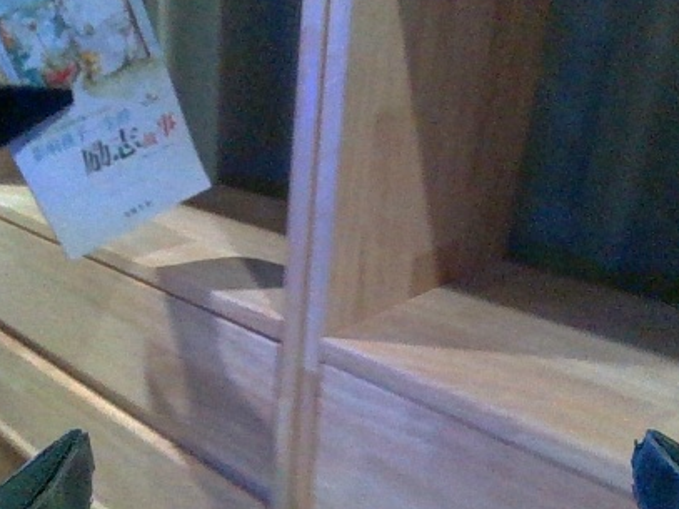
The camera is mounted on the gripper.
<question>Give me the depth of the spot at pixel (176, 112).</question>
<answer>about 514 millimeters</answer>
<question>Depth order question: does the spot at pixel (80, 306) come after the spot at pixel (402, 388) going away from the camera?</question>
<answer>yes</answer>
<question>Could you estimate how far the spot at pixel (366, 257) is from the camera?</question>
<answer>about 510 millimeters</answer>
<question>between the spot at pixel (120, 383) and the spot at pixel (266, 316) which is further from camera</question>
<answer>the spot at pixel (120, 383)</answer>
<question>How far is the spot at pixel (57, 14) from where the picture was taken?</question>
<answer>about 464 millimeters</answer>
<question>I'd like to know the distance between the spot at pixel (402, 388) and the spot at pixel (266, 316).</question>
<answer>about 117 millimeters</answer>
